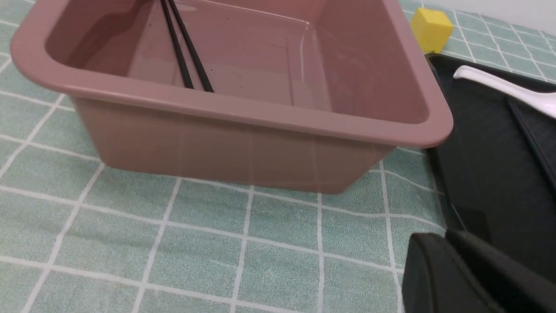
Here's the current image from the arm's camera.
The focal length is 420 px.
Now find how far the surface at (430, 105) is from the tray near (482, 172). Answer in cm.
approximately 13.8 cm
What distance separates the surface at (419, 95) from the camera? Answer in cm.
approximately 25.1 cm
Is the camera more than 8 cm away from the container near (256, 113)? Yes or no?
yes
If you measured straight from the container near (256, 113) to the surface at (140, 160) with a ruler, what would you get? Answer in cm.
approximately 9.0 cm
the depth at the tray near (482, 172)? Answer in cm.
approximately 34.5 cm
